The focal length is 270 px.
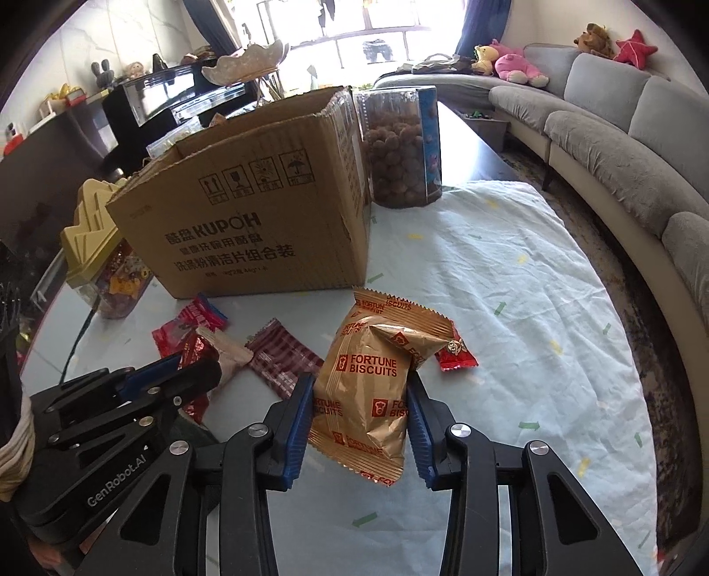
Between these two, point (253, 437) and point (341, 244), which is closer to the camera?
point (253, 437)

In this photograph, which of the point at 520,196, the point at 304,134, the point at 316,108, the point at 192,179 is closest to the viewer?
the point at 304,134

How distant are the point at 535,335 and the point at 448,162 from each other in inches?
12.99

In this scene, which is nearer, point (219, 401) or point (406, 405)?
point (406, 405)

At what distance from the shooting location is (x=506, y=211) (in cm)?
26.9

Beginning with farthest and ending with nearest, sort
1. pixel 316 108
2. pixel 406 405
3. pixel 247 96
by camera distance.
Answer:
pixel 247 96 > pixel 316 108 > pixel 406 405

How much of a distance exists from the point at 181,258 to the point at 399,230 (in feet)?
0.73

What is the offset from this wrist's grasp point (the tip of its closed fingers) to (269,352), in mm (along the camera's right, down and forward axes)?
(-70, 0, 74)

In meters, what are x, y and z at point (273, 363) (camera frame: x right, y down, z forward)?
(-0.064, 0.044, 0.197)

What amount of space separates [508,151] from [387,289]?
162.2 cm

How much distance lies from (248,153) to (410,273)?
16.4 centimetres

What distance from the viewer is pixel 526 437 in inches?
5.27

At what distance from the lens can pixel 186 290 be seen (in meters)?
0.26

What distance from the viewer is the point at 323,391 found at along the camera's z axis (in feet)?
0.34

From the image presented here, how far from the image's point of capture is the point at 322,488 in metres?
0.14

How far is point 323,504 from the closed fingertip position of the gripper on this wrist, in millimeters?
87

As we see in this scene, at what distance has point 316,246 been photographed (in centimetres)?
19.9

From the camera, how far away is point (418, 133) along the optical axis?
23.9 centimetres

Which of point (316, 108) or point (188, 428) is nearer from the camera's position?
point (188, 428)

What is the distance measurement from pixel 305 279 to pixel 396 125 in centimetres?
18.4

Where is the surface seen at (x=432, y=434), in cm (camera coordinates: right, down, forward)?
(2.3, 4.0, 7.5)

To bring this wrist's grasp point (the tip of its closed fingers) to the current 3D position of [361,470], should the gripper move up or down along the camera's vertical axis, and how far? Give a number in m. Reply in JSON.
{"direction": "down", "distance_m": 0.028}

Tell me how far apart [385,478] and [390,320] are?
0.216 feet

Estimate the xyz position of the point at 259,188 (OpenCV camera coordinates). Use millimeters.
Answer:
(-64, -75, 158)

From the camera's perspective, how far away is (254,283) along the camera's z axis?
0.789 feet

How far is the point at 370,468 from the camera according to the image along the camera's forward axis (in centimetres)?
9.2

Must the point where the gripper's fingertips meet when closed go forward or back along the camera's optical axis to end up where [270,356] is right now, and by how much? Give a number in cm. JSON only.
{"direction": "forward", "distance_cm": 7.2}
